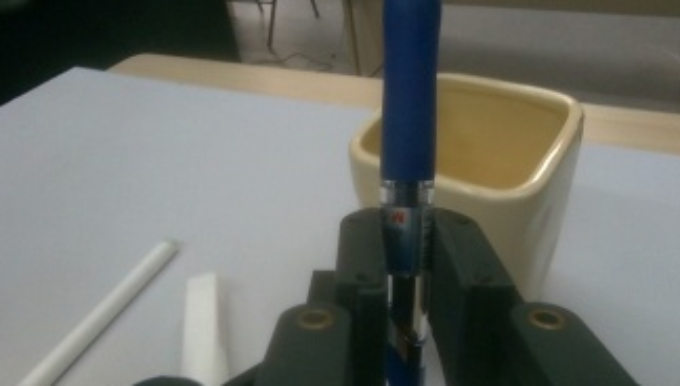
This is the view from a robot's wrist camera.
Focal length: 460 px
Could you estimate how far the spot at pixel column 443, row 108 is from the camera? Roughly is fine.
=> 23 cm
Could you check which is nearer to the camera, the spot at pixel column 336, row 47 or the spot at pixel column 242, row 168?
=> the spot at pixel column 242, row 168
Camera distance of the spot at pixel column 580, row 338? Roughly is fine.
=> 6 cm
Estimate the camera's range to the spot at pixel column 196, row 328. Roughly is fine.
=> 25 cm
Can you see whether the spot at pixel column 513, row 351 or the spot at pixel column 103, row 322 is farther from the camera?
=> the spot at pixel column 103, row 322
Estimate the real-world distance between the spot at pixel column 242, row 168 and the spot at pixel column 443, row 108. Roughly is fine.
=> 21 cm
